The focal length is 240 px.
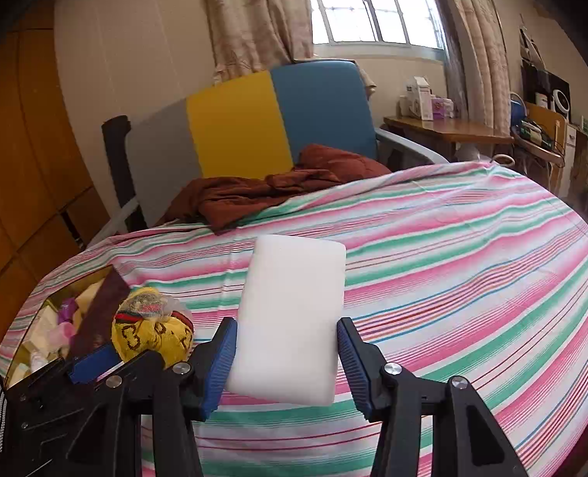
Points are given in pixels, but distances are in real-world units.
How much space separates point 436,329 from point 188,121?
3.561 feet

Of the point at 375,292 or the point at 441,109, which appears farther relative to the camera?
the point at 441,109

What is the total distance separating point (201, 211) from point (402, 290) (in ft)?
1.161

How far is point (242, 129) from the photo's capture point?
886mm

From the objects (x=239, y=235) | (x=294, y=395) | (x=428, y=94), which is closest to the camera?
(x=294, y=395)

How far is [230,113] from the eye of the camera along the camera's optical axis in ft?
2.836

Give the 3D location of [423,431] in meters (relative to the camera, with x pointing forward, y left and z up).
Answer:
(0.108, -0.096, -0.135)

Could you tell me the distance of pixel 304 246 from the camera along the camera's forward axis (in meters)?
0.147

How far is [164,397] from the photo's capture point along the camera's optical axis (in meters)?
0.055

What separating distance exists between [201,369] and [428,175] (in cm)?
52.1

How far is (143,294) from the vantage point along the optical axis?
0.460 ft

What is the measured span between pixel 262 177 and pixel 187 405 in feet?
3.159

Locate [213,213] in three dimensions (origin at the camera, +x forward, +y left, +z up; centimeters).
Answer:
(39.3, 13.8, 4.4)

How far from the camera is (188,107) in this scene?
855mm

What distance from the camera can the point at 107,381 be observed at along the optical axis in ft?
0.177

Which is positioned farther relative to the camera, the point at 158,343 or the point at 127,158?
the point at 127,158

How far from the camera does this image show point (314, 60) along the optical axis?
2.814ft
